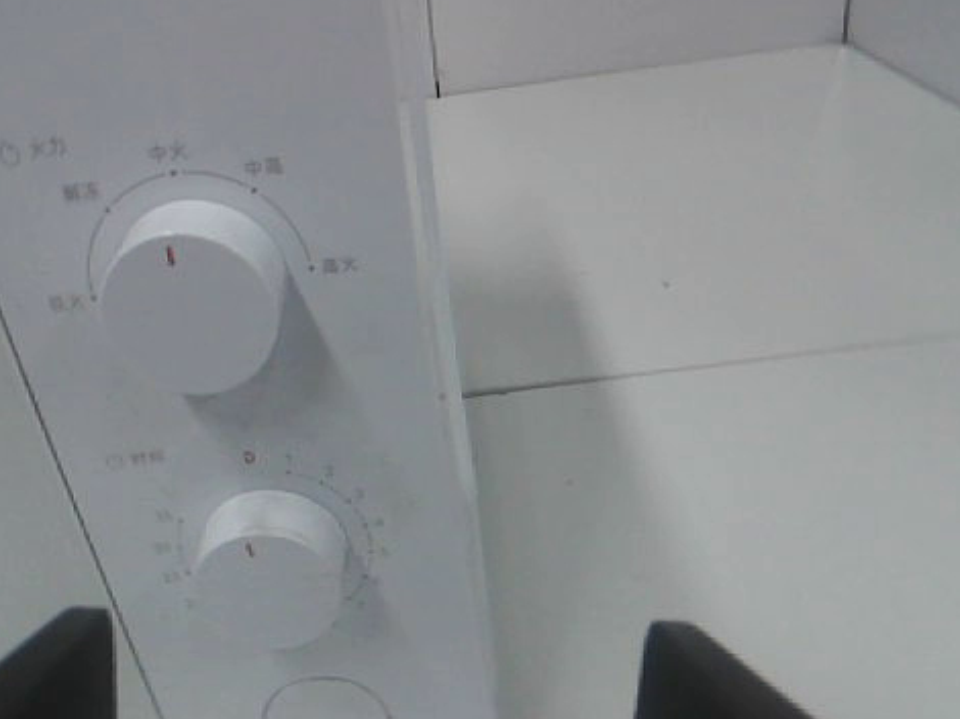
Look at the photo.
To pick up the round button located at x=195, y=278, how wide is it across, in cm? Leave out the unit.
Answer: 3.5
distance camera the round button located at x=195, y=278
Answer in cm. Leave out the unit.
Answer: 20.4
